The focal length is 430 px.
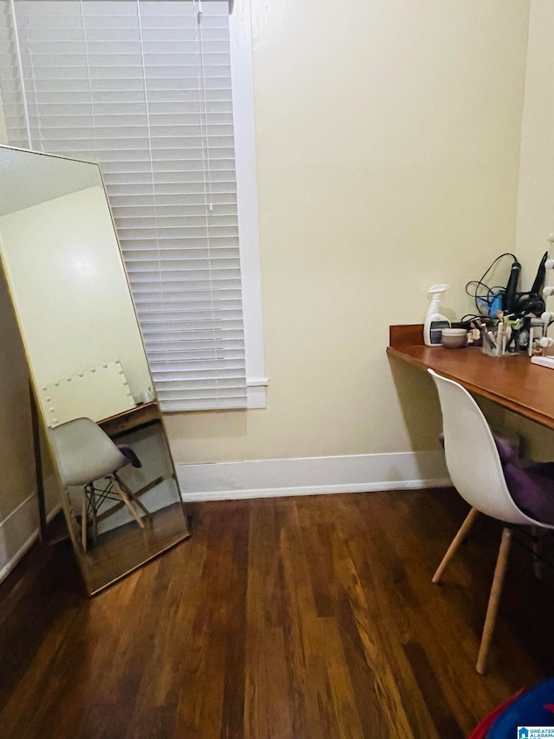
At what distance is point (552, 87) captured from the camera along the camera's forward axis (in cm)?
190

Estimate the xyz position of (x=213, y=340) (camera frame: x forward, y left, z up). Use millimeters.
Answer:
(2176, 318, 147)

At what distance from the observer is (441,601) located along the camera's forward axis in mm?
1563

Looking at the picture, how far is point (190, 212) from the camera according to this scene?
2058 millimetres

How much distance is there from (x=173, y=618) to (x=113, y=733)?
395mm

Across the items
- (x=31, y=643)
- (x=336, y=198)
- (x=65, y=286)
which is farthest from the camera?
(x=336, y=198)

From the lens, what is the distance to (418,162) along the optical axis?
210 cm

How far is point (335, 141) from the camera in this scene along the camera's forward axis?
6.74ft

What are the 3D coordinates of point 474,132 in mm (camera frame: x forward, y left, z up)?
(2085, -948, 1142)

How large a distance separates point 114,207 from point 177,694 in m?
1.93

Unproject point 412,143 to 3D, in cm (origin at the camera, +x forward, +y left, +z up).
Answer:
(208, -65, 108)

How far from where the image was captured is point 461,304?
2.24m

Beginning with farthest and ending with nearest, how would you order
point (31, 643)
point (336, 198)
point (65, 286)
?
1. point (336, 198)
2. point (65, 286)
3. point (31, 643)

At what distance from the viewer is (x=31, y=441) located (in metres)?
2.08

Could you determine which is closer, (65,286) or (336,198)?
(65,286)

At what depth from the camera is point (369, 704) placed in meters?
1.21

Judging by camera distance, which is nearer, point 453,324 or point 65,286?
point 65,286

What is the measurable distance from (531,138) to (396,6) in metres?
0.86

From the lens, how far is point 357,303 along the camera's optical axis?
2209mm

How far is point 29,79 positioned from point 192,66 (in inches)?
28.1

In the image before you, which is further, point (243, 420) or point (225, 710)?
point (243, 420)

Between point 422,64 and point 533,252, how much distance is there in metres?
1.02

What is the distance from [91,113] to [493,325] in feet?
6.74
